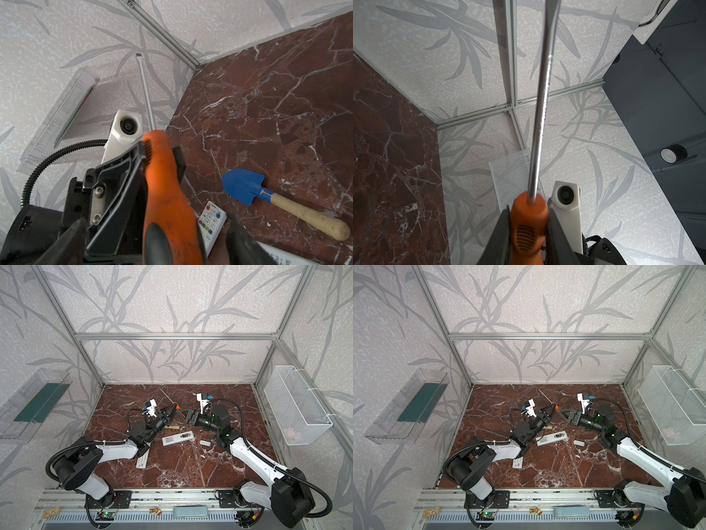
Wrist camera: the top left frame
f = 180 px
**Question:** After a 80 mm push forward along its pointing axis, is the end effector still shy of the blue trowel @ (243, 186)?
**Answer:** Yes.

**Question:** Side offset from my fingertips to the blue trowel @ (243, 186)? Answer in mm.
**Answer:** Should be 178 mm right.

